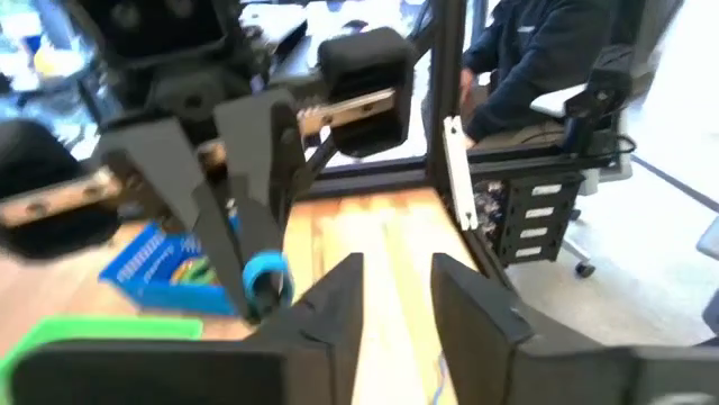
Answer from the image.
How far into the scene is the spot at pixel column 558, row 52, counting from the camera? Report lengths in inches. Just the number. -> 35.7
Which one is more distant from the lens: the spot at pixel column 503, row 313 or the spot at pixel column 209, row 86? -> spot at pixel column 209, row 86
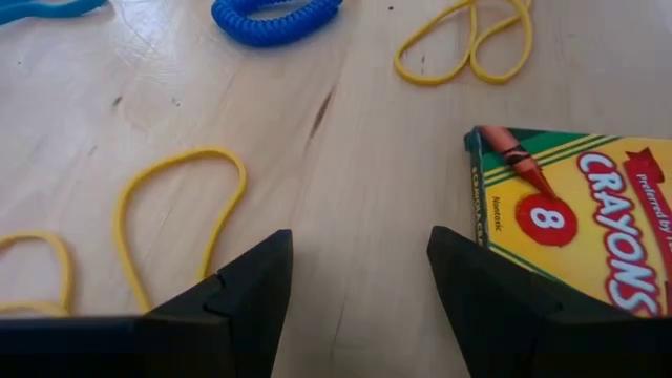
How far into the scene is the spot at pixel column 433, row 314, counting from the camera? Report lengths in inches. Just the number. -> 3.8
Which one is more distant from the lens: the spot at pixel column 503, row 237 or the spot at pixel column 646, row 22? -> spot at pixel column 646, row 22
